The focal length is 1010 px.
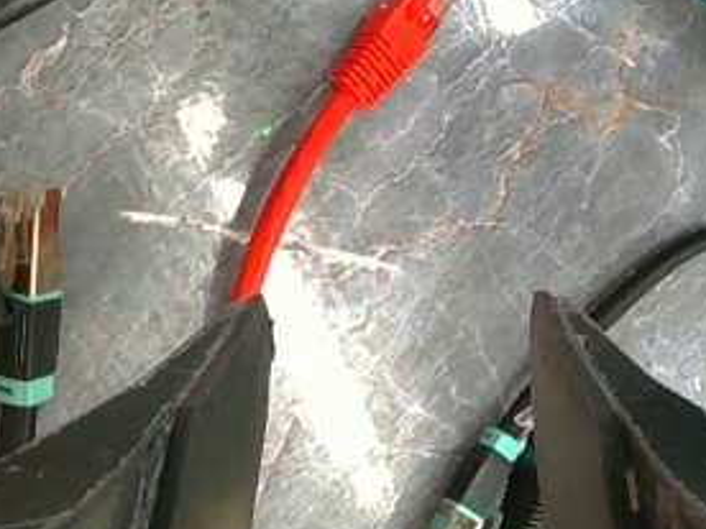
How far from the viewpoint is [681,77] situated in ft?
0.904

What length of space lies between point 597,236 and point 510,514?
7.7 centimetres

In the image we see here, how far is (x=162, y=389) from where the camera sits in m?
0.109

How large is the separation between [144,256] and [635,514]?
0.147 m

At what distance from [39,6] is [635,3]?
157 mm

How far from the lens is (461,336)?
253 mm

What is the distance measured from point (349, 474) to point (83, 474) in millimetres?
162

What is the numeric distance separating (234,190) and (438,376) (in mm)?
72

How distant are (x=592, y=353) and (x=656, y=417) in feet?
0.072

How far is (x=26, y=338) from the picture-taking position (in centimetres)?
19.2

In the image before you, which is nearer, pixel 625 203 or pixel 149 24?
pixel 149 24

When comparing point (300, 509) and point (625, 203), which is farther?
point (625, 203)

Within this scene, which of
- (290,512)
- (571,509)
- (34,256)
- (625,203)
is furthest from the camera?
(625,203)

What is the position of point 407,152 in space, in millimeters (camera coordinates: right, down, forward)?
(13, -27, 238)

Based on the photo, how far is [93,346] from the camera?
0.692ft

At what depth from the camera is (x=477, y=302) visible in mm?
254

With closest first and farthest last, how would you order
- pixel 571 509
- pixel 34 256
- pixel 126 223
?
pixel 571 509
pixel 34 256
pixel 126 223

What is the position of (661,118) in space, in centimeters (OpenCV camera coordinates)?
(8.6, -4.1, 27.4)

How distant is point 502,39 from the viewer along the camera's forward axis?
246 millimetres

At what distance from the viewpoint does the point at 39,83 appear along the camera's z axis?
19.8 cm

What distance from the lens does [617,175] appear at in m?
0.270

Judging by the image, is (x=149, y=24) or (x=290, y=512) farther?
(x=290, y=512)

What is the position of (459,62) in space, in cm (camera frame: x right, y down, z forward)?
(2.6, -4.9, 24.1)
